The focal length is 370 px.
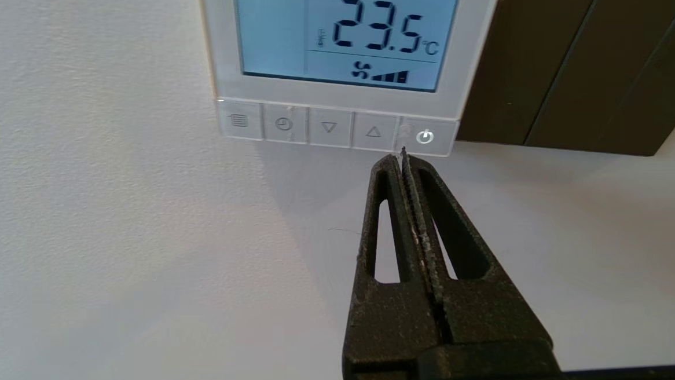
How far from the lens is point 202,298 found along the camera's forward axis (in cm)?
24.7

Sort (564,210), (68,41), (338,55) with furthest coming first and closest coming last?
(564,210), (68,41), (338,55)

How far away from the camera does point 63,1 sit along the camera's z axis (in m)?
0.138

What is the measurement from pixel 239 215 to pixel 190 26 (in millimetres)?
98

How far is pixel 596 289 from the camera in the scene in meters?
0.236

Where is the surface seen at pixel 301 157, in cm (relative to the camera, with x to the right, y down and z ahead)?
(-1.6, -1.5, 17.5)

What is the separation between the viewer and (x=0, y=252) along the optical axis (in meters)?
0.223

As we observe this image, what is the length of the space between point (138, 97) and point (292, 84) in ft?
0.256

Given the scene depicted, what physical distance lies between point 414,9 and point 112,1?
0.358 feet

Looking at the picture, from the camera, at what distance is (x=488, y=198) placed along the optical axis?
185mm

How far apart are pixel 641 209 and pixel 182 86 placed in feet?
0.775

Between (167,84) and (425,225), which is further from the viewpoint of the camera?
(167,84)

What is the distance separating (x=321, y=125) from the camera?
131 millimetres

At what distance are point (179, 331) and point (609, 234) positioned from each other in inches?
11.22

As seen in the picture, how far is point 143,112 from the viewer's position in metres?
0.164

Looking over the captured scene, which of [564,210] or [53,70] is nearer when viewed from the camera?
[53,70]

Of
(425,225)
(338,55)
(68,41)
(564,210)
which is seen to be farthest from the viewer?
(564,210)

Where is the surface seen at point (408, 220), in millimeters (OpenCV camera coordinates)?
(19, 8, 99)

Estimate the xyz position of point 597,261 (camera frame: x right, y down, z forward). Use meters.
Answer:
(0.159, 0.044, 0.220)

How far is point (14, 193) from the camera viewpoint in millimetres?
196

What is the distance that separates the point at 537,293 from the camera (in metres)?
0.238

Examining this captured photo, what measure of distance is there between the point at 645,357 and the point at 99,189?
402 millimetres

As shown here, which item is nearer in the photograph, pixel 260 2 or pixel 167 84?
pixel 260 2
